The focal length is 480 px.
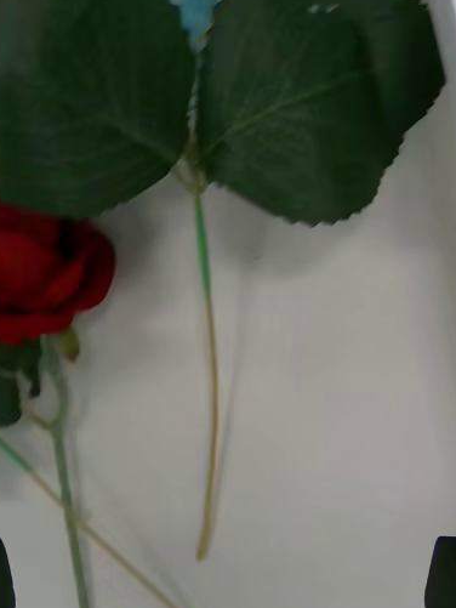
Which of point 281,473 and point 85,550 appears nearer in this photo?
point 281,473

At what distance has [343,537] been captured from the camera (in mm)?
225

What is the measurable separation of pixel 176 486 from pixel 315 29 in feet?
0.732

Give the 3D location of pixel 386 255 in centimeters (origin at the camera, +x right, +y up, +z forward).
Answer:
(6.5, 2.0, 20.0)

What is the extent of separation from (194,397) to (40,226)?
0.113 metres

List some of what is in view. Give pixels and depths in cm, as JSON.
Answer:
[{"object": "thin green stem", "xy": [214, 413], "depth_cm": 24.4}, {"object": "red flowers", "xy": [22, 267], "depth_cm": 20.9}]

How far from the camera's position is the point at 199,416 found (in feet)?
0.813

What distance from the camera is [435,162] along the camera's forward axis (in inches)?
7.42

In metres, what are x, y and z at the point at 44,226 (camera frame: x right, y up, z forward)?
(-0.084, 0.036, 0.216)

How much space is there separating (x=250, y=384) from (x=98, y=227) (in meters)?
0.116

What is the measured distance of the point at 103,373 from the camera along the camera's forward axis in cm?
27.0

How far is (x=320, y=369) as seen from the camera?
218 mm

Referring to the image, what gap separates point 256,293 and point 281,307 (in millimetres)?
14

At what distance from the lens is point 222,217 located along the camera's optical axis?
0.228 meters

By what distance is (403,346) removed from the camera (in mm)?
203

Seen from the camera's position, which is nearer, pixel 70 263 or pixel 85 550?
pixel 70 263

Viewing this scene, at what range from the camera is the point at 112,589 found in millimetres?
291

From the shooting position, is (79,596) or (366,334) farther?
(79,596)
